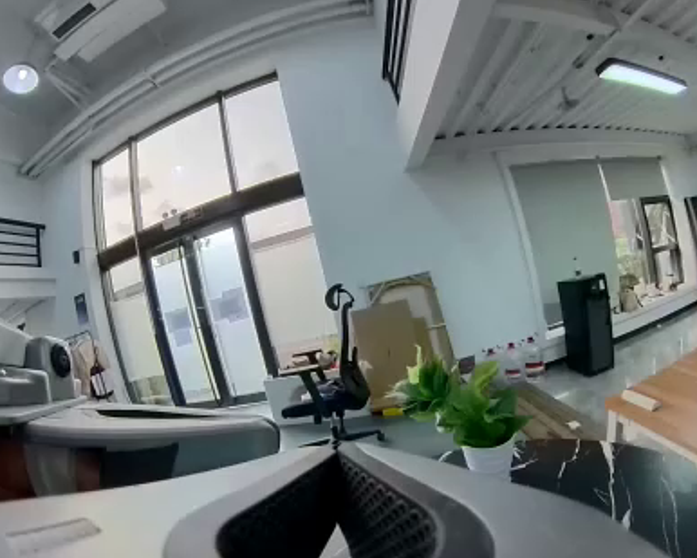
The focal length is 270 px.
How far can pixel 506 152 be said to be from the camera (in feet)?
9.669

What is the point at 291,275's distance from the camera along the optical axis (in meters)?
3.262

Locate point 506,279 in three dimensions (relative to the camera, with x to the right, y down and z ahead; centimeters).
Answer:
(177.8, -3.2, 284.1)

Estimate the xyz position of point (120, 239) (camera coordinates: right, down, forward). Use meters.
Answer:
(-3.430, -0.694, 3.416)

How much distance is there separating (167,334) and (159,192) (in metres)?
2.031

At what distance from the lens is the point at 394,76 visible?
2793 millimetres

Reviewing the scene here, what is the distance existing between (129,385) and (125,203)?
2.789 meters

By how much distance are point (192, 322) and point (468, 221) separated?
11.879 ft

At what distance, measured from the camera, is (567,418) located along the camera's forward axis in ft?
5.278

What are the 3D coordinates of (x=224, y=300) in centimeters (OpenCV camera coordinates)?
(-158.0, 25.4, 329.1)

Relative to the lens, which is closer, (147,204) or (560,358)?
(560,358)

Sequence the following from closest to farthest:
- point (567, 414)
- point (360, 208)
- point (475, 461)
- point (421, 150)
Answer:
point (475, 461) → point (567, 414) → point (421, 150) → point (360, 208)

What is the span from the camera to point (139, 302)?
10.951 feet

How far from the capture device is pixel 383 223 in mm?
2959

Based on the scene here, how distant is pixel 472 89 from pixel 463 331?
7.691 ft

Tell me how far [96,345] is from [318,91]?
447.5 cm

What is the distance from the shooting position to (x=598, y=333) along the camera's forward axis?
223.1 cm

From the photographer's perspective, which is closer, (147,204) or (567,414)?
(567,414)

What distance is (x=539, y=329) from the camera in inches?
108.98

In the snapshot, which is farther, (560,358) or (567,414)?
(560,358)

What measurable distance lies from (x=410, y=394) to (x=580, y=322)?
2.966 meters

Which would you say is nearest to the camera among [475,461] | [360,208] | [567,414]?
[475,461]

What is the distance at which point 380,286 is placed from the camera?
9.456 ft
